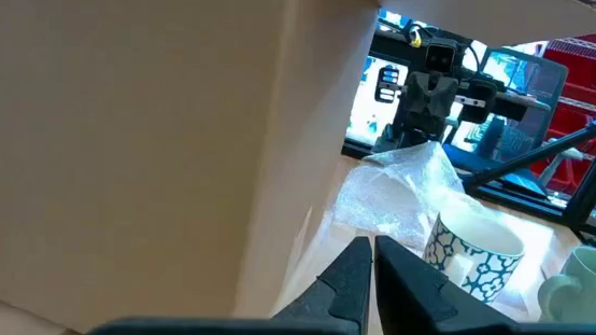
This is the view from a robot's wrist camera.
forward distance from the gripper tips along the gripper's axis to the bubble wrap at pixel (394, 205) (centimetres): 39
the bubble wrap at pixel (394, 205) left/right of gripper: right
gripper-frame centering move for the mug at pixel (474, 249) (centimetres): 11 right and 9 down
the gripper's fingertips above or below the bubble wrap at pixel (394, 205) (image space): below
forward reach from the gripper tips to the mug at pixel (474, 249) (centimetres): 17
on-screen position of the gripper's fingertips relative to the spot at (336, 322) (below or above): above
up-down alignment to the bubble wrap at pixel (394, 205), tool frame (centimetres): 14 down
